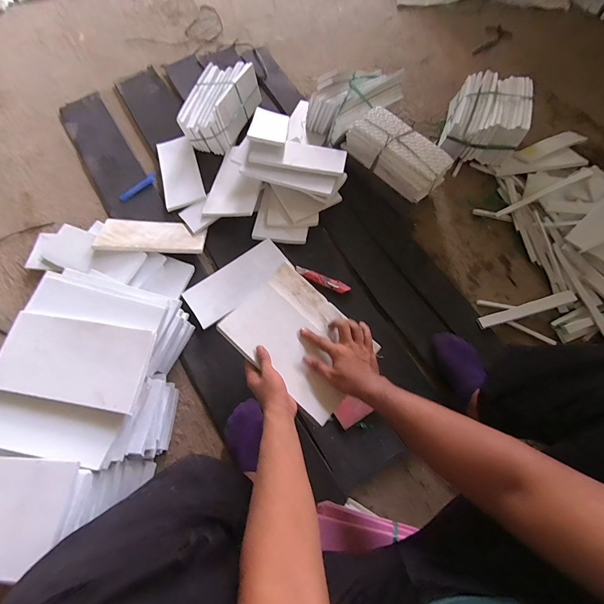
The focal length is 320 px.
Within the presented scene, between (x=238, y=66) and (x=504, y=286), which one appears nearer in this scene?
(x=504, y=286)

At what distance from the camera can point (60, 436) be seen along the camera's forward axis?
1.744ft

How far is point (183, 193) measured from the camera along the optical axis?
38.33 inches

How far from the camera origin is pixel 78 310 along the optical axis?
58.1 centimetres

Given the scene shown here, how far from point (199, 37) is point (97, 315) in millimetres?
1288

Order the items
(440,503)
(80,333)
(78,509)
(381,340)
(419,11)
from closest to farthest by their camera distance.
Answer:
(78,509), (80,333), (440,503), (381,340), (419,11)

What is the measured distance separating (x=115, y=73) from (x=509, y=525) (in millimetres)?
1668

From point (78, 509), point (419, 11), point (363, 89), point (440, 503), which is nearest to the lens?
point (78, 509)

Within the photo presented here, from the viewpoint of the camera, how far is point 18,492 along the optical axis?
456 millimetres

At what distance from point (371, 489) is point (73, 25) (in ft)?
6.410

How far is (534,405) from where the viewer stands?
70.2cm

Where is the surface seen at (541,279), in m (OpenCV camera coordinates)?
(0.638, -0.059, 0.852)

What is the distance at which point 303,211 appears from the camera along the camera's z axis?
2.978ft

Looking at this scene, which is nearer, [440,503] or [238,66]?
[440,503]

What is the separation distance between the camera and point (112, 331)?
56.7 cm

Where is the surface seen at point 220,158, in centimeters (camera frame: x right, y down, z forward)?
(-27.4, -48.2, 107.4)

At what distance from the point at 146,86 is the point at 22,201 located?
59.1cm

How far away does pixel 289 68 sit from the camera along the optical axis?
1.189 m

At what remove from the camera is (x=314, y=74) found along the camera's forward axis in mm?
1184

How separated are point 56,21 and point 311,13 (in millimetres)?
1031

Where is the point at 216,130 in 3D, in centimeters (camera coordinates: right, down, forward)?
(-26.0, -52.1, 97.1)

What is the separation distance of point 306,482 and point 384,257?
62.8 cm

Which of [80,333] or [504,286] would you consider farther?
[504,286]
